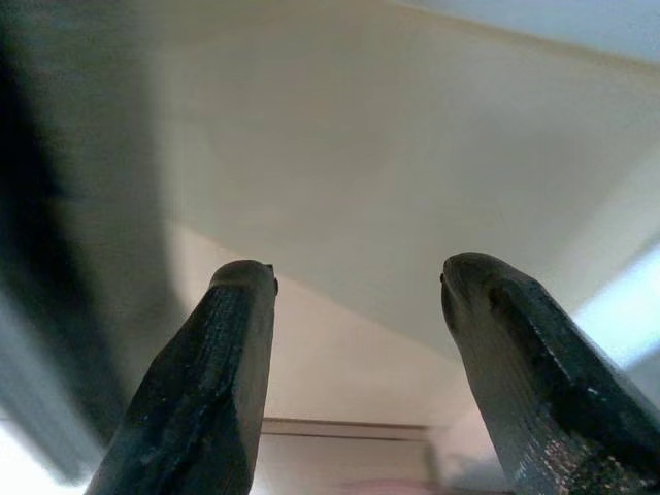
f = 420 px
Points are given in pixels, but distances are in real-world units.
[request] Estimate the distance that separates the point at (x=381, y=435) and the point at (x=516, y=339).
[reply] 94.8 centimetres.
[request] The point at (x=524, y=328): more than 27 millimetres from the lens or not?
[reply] Yes.
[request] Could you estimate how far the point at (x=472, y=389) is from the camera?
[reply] 8.9 centimetres.
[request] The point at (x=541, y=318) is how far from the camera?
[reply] 6.7 centimetres.
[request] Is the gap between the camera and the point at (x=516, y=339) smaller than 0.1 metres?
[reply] Yes.
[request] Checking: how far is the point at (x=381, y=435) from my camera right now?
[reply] 91.7 centimetres.
